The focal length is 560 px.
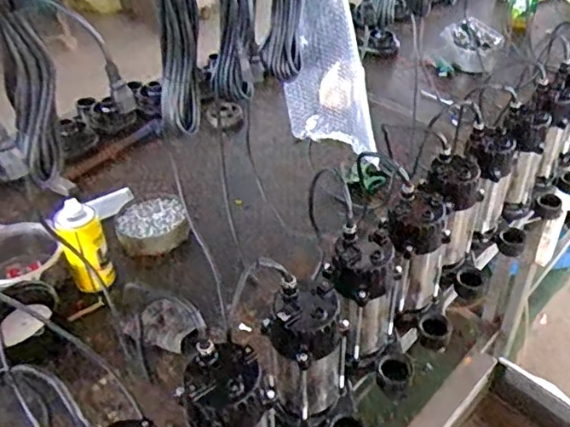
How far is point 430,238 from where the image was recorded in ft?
2.691

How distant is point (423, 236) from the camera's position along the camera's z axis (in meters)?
0.817

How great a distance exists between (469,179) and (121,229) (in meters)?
0.657

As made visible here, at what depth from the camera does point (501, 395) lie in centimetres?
90.8

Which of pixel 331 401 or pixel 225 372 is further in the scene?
pixel 331 401

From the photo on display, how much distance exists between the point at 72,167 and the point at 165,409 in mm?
641

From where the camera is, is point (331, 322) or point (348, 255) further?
point (348, 255)

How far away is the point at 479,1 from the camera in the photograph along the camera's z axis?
2.148m

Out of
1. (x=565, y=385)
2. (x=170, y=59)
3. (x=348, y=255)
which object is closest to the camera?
(x=348, y=255)

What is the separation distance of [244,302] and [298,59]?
1.466 ft

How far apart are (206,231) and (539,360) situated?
1229mm

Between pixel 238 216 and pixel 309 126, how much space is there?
24.4 cm

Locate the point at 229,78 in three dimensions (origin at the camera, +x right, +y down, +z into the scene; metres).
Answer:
(-0.091, -0.232, 0.976)

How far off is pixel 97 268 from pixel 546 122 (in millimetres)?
872

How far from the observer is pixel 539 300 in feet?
6.307

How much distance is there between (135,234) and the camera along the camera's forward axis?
1101 millimetres

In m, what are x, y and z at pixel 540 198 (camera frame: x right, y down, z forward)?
(0.555, -0.032, 1.144)

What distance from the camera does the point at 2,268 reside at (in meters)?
1.059

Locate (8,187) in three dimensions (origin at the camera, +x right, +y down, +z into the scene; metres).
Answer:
(-0.541, -0.052, 1.196)

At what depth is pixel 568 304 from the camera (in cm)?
192.7

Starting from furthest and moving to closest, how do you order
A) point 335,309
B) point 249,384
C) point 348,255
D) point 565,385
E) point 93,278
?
1. point 565,385
2. point 93,278
3. point 348,255
4. point 335,309
5. point 249,384

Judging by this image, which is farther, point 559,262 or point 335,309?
point 559,262

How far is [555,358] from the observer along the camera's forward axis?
1.781 meters
